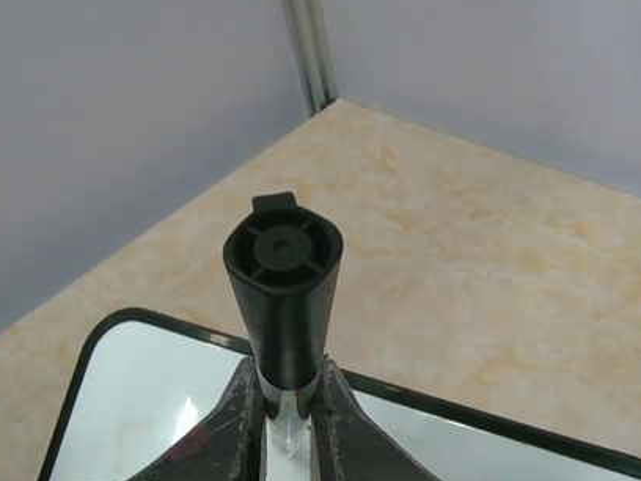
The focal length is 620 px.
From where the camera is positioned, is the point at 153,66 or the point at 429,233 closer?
the point at 429,233

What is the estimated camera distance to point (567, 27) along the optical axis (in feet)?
1.69

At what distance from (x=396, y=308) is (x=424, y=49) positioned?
0.949 feet

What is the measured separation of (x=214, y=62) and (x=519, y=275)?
39.3cm

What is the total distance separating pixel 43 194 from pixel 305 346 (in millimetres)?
569

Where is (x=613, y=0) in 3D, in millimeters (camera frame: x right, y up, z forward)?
(220, 180, 478)

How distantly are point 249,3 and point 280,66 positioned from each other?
85 mm

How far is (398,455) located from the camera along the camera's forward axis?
3.51 inches

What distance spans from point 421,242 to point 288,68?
0.32 meters

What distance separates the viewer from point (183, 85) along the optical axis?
2.152ft

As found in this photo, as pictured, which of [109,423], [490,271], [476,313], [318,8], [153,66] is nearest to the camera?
[109,423]

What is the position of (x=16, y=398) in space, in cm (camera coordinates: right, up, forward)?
(-24.7, -12.8, 48.5)

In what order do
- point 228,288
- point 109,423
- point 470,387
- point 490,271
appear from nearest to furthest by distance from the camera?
point 109,423 < point 470,387 < point 490,271 < point 228,288

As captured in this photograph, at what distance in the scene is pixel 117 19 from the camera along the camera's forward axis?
0.58 meters

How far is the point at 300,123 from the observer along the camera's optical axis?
793mm

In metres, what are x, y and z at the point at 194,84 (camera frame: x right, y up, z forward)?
(-0.134, 0.165, 0.664)

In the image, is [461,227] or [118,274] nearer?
[461,227]

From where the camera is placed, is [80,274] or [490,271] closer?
[490,271]

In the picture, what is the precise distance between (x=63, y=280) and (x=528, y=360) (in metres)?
0.46

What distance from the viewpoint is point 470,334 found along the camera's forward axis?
0.45 metres

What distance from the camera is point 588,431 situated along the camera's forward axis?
1.247 feet

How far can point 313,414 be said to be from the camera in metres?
0.11

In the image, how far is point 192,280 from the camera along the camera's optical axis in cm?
55.5
